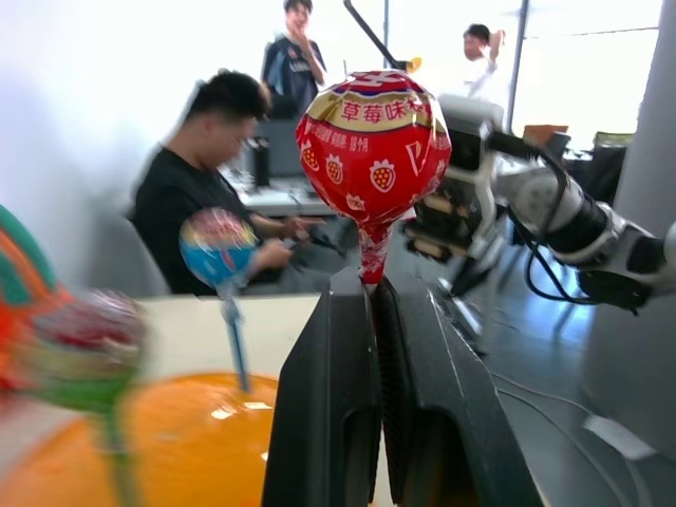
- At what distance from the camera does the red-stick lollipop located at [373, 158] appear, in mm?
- It's about 82 mm away.
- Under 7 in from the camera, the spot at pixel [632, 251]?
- No.
